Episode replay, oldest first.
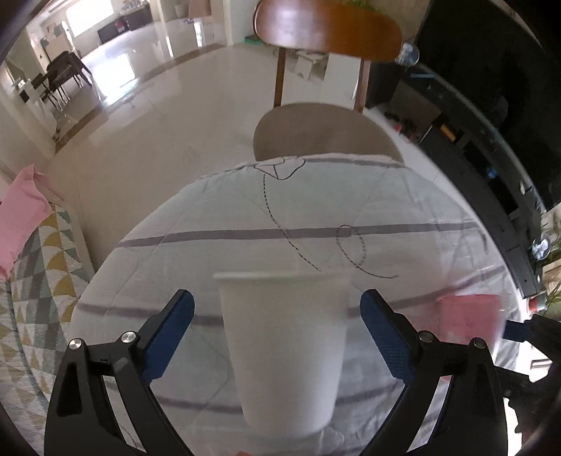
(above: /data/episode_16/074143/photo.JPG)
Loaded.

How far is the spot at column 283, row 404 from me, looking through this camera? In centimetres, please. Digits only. 10.1
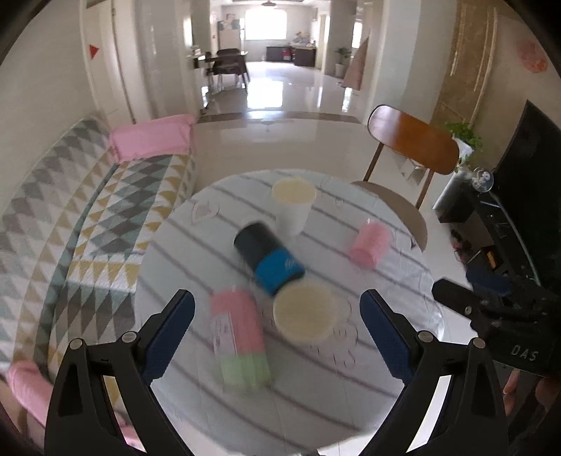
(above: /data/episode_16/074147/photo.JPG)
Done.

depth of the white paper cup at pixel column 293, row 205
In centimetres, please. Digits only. 32.9
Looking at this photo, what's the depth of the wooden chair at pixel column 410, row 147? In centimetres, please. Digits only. 74.4
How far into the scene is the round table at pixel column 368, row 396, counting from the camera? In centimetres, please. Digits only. 22.0
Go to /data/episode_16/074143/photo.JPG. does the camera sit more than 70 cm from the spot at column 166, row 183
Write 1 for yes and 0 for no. 1
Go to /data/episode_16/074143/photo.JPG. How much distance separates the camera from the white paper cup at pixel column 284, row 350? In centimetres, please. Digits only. 10.8
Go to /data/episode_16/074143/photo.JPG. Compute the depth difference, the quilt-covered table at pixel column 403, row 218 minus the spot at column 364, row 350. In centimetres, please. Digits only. 3.6
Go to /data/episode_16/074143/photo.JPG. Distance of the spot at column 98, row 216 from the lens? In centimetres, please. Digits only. 93.7
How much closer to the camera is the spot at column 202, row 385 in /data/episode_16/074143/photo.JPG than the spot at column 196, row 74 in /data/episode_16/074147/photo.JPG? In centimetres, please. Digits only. 190.8
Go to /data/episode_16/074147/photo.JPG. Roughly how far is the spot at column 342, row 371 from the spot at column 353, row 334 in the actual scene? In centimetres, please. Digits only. 6.1
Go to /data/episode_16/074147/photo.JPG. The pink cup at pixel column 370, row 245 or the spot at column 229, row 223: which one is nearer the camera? pink cup at pixel column 370, row 245
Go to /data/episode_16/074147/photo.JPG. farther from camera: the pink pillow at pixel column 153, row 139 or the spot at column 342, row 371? pink pillow at pixel column 153, row 139
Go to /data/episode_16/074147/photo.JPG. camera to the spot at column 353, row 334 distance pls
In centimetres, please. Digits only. 28.4
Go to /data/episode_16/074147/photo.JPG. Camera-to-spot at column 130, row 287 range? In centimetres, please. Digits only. 65.3
